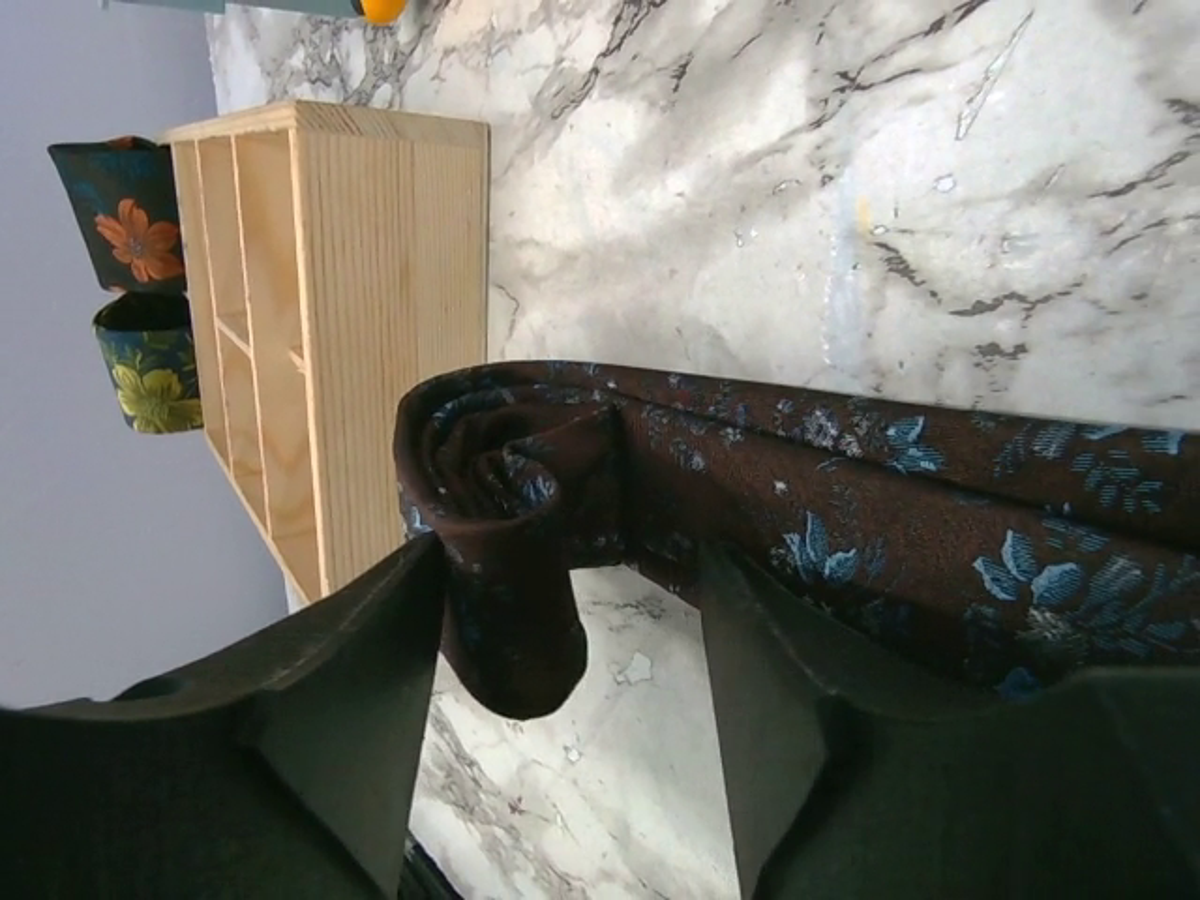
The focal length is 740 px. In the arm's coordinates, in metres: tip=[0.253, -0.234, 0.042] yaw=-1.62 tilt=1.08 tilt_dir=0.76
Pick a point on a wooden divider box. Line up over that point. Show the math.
Wooden divider box: at (385, 319)
Spot straight below the gripper: (649, 533)
Offset right in the picture ~ -0.089 m
Offset up in the picture ~ 0.044 m
Picture right, in the arm's axes = (cos(yaw), sin(yaw)) = (cos(-1.62), sin(-1.62)) = (-0.049, -0.999)
Picture up, in the arm's axes = (-sin(yaw), cos(yaw)) = (0.999, -0.049)
Move = offset right * picture right + offset up * picture up = -0.089 * (-0.049, -0.999) + 0.044 * (0.999, -0.049) = (0.048, 0.087) m
New position = tip + move = (0.253, -0.234) + (0.048, 0.087) = (0.301, -0.147) m
Distance to move = sqrt(0.048**2 + 0.087**2) = 0.099 m
Lined up already (within 0.02 m)? 0.099 >= 0.02, so no
